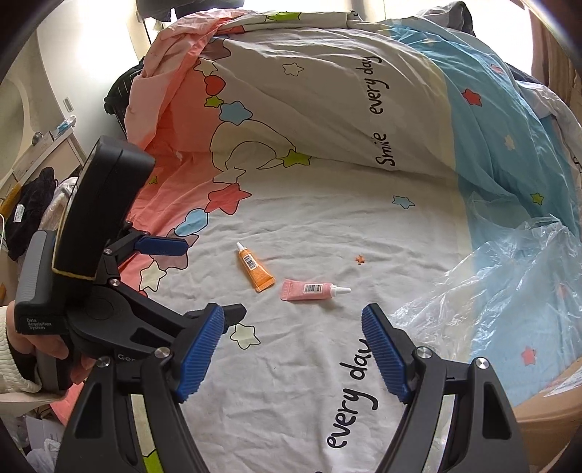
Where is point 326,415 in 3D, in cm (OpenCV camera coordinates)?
(3.2, 15.2, 16.1)

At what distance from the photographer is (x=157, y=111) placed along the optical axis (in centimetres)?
34.0

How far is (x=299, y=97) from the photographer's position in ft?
0.99

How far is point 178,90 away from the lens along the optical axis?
326mm

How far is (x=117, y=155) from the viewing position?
0.06 m

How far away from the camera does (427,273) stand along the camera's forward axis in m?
0.23

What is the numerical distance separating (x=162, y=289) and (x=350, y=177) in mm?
334

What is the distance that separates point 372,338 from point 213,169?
17.47 inches

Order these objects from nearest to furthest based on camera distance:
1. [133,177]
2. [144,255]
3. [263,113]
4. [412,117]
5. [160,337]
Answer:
[133,177], [160,337], [412,117], [144,255], [263,113]

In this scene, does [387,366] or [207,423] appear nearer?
[387,366]

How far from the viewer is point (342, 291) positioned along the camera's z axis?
22.2 centimetres

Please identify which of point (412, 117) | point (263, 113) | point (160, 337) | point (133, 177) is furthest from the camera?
point (263, 113)

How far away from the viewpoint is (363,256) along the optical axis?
25.6 cm

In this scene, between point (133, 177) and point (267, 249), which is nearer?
point (133, 177)

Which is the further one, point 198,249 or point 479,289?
point 198,249

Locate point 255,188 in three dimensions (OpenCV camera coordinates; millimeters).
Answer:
(-61, -102, 365)

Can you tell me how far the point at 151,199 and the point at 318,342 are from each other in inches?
16.50

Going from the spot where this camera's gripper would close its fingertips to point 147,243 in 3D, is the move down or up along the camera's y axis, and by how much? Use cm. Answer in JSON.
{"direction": "up", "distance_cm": 4.2}

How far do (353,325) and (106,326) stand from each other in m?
0.21

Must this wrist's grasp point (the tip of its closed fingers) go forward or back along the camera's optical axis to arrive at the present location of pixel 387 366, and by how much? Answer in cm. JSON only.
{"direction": "back", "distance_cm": 4.9}

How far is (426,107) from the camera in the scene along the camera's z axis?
23.6 cm

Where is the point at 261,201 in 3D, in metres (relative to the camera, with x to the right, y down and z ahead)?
(-0.046, -0.073, 0.340)

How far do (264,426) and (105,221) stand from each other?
20.7cm

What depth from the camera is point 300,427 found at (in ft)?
0.52

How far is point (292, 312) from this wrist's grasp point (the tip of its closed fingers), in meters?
0.10

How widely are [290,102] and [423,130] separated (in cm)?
21.7

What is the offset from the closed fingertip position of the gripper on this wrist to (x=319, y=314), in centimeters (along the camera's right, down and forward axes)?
(2.8, 3.2, 9.4)
